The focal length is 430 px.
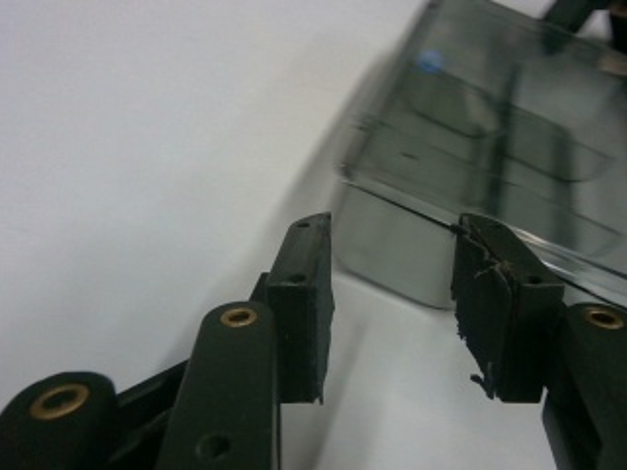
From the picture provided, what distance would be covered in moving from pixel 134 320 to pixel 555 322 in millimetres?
121

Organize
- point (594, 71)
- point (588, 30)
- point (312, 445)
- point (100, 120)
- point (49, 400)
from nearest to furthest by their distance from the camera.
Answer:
point (49, 400) < point (312, 445) < point (100, 120) < point (594, 71) < point (588, 30)

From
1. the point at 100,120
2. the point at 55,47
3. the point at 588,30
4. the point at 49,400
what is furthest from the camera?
the point at 588,30

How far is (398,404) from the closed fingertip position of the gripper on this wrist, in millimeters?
56

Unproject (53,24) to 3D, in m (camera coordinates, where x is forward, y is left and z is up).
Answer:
(0.218, 0.125, 0.102)

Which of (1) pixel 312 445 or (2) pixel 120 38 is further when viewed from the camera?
(2) pixel 120 38

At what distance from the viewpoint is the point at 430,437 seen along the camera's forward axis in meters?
0.13

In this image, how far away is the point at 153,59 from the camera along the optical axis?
21.9cm

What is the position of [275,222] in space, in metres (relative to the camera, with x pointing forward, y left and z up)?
(0.174, 0.015, 0.005)

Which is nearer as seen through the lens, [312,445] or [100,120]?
[312,445]

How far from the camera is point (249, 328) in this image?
0.07m

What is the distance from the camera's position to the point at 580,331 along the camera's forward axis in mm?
62

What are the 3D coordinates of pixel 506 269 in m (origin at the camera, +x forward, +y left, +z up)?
(0.074, -0.035, -0.006)

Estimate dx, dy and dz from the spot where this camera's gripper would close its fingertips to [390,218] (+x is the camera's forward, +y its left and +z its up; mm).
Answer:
(22, -4, 13)

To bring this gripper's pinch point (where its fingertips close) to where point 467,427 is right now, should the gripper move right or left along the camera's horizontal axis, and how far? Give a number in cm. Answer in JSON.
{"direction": "right", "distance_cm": 3.1}

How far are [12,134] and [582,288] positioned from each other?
208mm

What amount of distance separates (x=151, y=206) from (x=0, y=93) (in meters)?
0.08

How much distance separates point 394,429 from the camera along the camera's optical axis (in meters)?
0.13

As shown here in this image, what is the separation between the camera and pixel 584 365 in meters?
0.06

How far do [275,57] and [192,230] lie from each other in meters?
0.13

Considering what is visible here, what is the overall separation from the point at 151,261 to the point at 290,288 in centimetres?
9.3

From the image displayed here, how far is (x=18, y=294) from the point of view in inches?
5.43

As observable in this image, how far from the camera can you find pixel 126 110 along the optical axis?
0.636 ft

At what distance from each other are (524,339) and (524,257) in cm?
1.6

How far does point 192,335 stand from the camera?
0.460 ft

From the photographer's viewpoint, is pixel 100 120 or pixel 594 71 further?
pixel 594 71

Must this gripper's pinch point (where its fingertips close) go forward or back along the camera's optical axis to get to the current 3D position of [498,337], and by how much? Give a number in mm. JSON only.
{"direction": "back", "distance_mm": 37}
